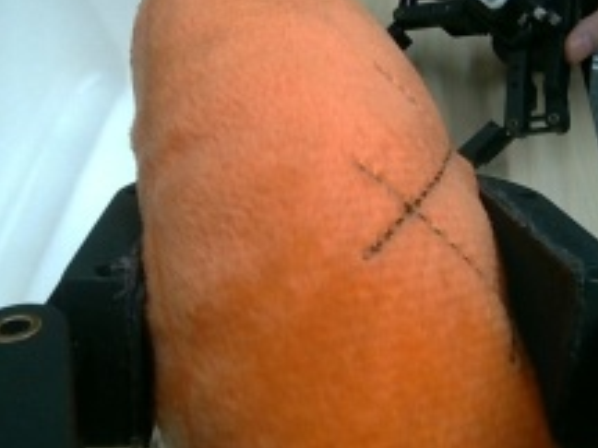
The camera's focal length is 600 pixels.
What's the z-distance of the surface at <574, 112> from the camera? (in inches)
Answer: ~16.8 in.
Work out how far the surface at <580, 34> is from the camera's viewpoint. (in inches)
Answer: ~13.2 in.
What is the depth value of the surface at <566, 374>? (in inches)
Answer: ~2.8 in.
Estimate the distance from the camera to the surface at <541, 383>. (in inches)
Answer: ~3.0 in.
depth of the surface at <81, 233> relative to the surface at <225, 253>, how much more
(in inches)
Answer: ~10.6 in.
